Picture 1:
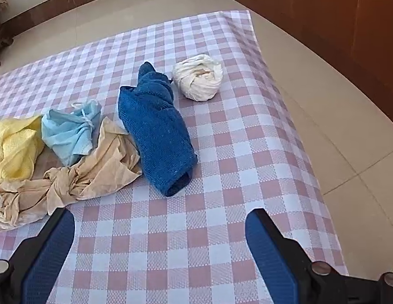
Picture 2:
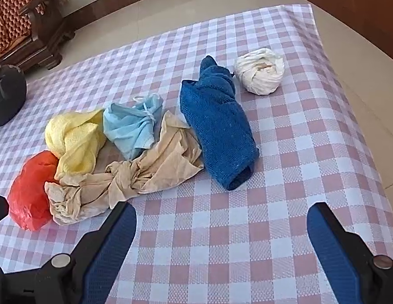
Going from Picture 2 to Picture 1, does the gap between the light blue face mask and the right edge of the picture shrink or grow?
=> grow
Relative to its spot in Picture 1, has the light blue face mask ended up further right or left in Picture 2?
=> right
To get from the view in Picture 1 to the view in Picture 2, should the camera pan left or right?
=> left
